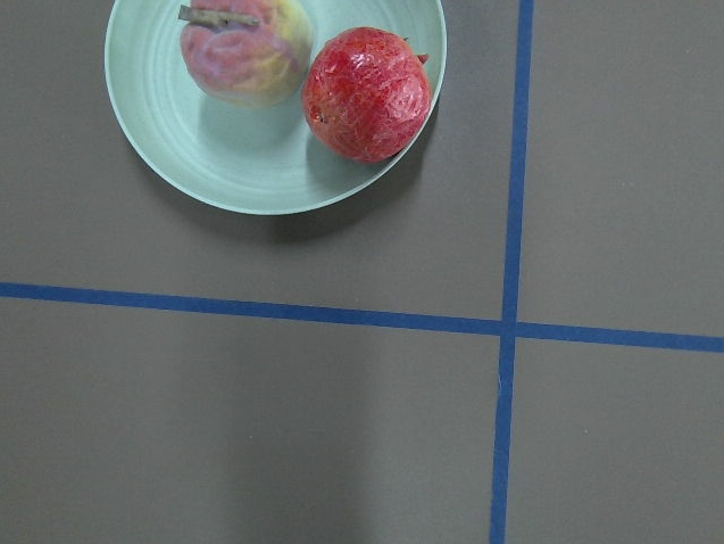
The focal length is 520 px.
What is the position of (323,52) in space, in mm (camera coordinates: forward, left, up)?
(307, 23, 128)

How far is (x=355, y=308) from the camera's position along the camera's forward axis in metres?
0.36

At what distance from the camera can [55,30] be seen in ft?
1.27

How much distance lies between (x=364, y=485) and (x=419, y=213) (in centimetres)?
18.9

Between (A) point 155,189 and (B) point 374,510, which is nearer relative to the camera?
(B) point 374,510

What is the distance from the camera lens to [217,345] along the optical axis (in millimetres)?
363

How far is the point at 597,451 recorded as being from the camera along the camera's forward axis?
350 millimetres

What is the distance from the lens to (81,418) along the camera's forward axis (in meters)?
0.36

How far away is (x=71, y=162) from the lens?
0.38 meters

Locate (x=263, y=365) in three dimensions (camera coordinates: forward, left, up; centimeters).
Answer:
(36.1, 6.8, -6.4)

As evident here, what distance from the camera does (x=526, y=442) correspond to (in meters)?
0.35

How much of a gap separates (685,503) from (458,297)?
0.660 ft

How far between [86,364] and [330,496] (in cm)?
19.1

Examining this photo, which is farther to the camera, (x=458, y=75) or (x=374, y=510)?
(x=458, y=75)

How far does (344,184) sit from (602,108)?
0.626 feet

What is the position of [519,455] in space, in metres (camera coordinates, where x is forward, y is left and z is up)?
(0.351, -0.106, -0.123)

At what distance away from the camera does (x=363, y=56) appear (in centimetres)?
29.5

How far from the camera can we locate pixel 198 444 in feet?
1.17

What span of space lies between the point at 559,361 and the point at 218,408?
9.22 inches

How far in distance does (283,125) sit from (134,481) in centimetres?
26.5
